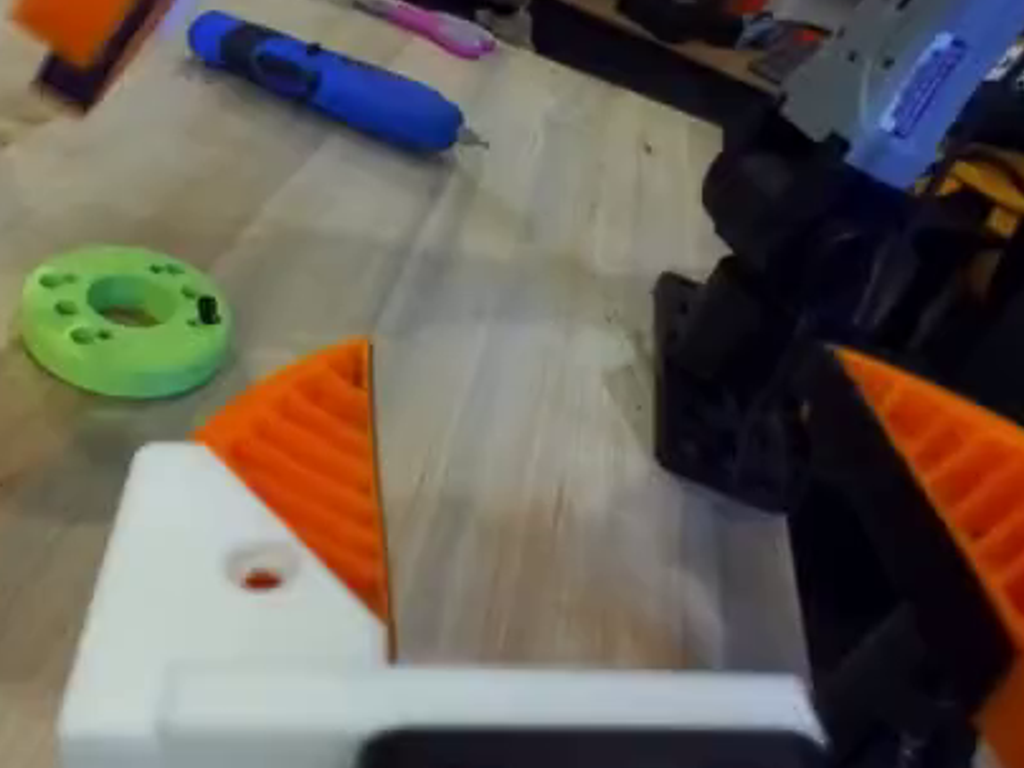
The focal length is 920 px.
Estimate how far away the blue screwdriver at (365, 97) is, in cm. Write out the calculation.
True size ≈ 22.8 cm
Edges: (188, 31), (478, 140)
Size in pixels = √((478 − 188)² + (140 − 31)²) = 310 px
Distance from the camera = focal length × true size / size in pixels = 920 × 22.8 / 310 = 67.7 cm
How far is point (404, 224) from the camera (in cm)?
57.4
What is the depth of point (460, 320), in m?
0.506
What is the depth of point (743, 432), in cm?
46.7
